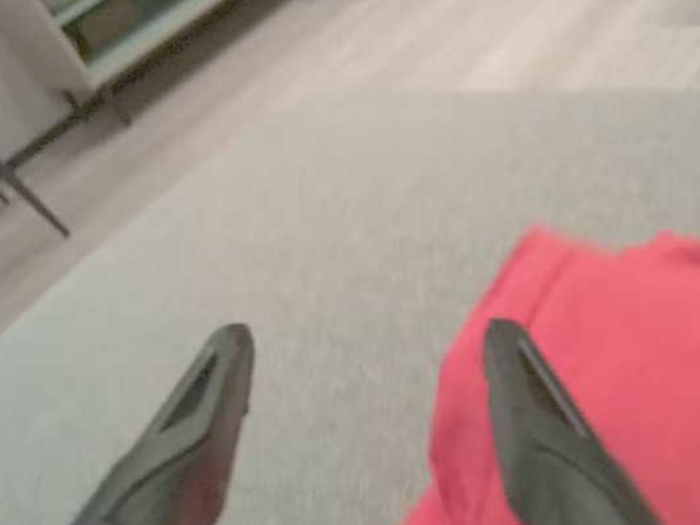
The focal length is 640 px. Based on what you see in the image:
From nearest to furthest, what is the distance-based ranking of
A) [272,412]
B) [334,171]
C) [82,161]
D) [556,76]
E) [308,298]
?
[272,412]
[308,298]
[334,171]
[556,76]
[82,161]

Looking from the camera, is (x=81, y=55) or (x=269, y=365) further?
(x=81, y=55)

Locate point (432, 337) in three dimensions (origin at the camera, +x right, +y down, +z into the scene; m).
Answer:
(0.032, 0.029, 0.248)

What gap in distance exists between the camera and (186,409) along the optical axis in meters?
0.09

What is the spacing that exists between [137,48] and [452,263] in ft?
6.06

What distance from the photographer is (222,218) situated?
41.4cm

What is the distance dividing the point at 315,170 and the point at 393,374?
0.655 ft

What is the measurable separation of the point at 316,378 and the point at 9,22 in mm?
1975

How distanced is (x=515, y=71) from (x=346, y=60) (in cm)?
52.1

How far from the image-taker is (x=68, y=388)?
342 millimetres

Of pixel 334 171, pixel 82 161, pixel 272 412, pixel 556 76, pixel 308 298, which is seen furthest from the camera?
pixel 82 161

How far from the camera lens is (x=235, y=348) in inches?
3.93

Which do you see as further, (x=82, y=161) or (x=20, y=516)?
(x=82, y=161)

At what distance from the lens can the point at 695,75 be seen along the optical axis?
3.188 ft

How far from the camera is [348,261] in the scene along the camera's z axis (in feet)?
1.02

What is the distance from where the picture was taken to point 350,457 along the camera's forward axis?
222 mm

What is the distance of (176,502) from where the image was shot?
0.07 metres

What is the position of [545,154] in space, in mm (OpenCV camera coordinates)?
(96, -53, 317)

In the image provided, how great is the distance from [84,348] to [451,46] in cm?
122.1

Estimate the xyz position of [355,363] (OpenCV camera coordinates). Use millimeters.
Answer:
(2, 41, 256)

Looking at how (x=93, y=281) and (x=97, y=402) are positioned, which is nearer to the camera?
(x=97, y=402)

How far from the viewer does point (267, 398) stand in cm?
26.3

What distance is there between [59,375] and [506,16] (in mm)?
1308
